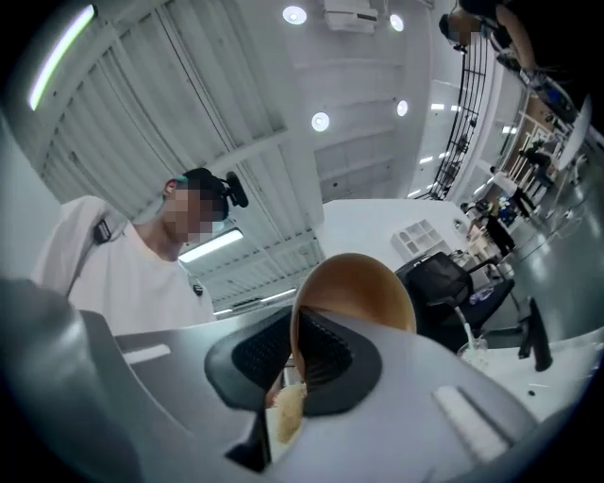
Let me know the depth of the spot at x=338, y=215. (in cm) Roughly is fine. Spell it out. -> Three hundred fifty-three centimetres
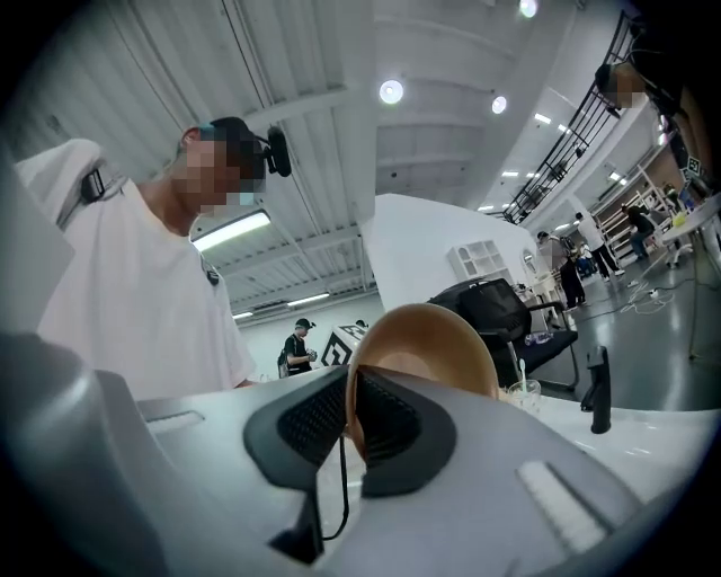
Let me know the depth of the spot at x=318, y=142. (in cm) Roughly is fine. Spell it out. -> One hundred forty-two centimetres
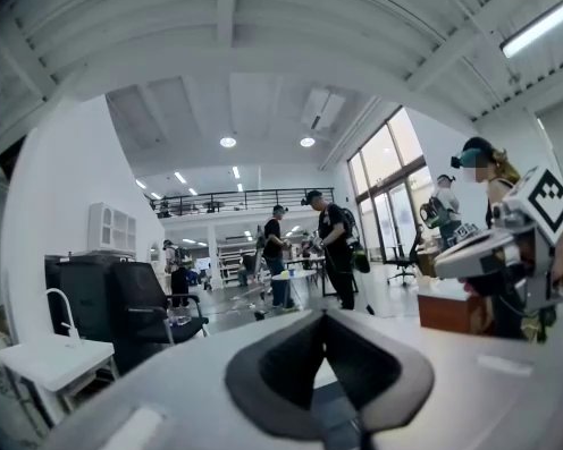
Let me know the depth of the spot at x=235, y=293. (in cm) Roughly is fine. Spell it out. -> Four hundred seventy-two centimetres
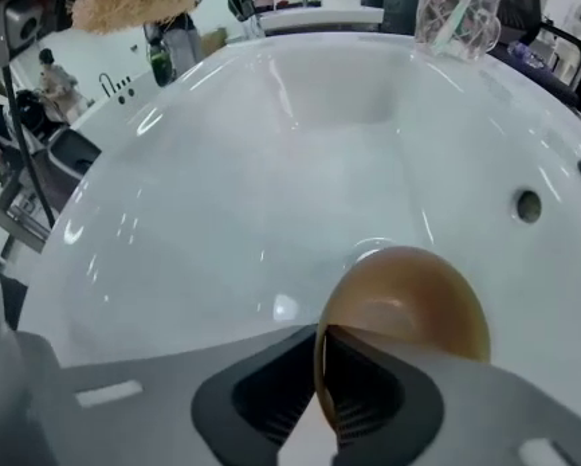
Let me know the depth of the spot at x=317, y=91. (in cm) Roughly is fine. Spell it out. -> Twenty-five centimetres
